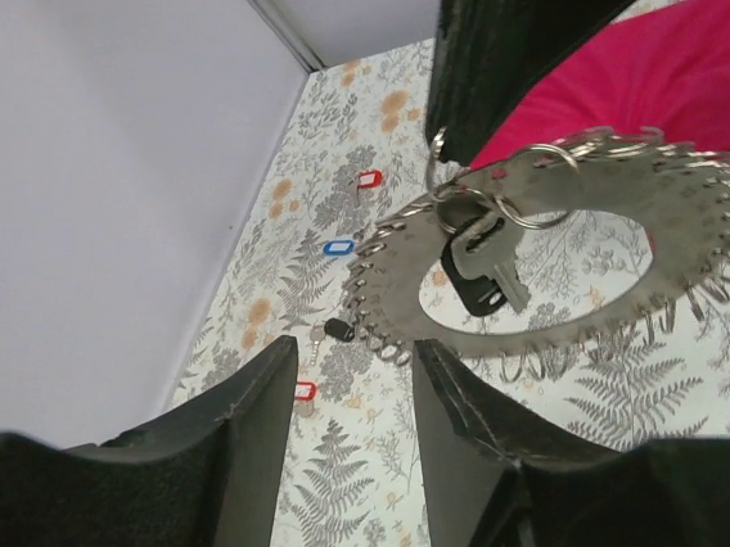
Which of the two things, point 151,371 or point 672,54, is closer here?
point 672,54

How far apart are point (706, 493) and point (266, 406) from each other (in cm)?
8.0

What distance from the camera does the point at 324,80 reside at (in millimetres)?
891

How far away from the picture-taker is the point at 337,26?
0.871 metres

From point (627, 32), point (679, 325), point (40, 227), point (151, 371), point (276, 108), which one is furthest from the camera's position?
point (276, 108)

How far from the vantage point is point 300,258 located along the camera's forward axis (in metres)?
0.705

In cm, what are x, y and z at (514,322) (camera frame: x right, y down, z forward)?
(14.5, 4.8, 48.2)

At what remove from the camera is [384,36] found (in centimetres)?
85.8

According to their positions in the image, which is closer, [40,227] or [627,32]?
[627,32]

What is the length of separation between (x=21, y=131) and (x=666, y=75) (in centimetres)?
71.6

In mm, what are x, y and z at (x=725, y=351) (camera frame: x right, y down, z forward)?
(276, 60, 378)

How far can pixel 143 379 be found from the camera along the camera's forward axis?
2.383 ft

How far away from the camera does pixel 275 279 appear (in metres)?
0.713

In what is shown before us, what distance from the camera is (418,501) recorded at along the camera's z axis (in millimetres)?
455

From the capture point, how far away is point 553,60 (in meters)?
0.133

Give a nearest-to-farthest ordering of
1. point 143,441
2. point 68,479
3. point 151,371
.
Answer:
1. point 68,479
2. point 143,441
3. point 151,371

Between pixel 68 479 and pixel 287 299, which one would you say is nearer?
pixel 68 479

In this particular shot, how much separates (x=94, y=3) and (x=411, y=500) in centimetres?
71.8

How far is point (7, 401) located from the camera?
0.587 m

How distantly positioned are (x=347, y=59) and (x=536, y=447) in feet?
3.166

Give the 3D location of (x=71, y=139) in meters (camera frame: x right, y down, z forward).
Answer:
(-0.376, -0.172, 0.637)

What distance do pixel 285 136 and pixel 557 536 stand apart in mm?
885
